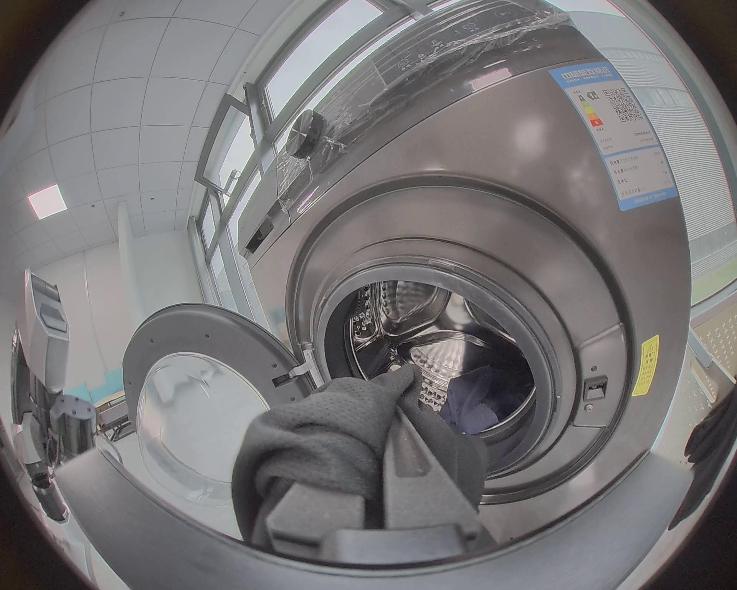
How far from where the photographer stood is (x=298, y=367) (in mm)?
324

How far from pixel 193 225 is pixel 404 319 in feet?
13.796

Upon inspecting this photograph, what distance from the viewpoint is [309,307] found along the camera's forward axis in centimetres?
29.7

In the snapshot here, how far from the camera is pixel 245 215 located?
336 millimetres

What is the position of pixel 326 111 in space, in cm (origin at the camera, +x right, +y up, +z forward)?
(-4.7, 20.0, 16.8)

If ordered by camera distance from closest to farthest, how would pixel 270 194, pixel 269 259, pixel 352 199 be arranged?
1. pixel 352 199
2. pixel 270 194
3. pixel 269 259

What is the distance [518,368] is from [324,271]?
1.471ft

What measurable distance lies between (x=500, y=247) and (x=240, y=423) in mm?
413

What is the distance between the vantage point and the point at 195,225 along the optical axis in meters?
2.842

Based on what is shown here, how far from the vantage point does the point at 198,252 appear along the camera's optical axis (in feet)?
9.299

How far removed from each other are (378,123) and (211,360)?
400 millimetres

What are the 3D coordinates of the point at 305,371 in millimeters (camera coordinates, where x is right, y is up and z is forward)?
(-112, -135, 328)

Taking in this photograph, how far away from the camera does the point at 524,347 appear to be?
5.18 inches

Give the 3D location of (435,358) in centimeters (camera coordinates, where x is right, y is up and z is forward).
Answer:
(18.0, -17.6, 51.4)

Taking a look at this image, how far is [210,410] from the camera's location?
24.0 cm

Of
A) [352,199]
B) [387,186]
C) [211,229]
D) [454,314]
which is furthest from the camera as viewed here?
[211,229]

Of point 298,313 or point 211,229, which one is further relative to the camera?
point 211,229

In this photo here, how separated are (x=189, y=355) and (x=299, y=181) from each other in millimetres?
335

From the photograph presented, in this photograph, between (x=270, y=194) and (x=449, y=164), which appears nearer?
(x=449, y=164)

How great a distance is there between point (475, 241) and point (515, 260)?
0.110ft

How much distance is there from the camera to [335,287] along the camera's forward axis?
240 mm

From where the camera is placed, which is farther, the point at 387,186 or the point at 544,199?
the point at 387,186

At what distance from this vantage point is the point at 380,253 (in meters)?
0.197
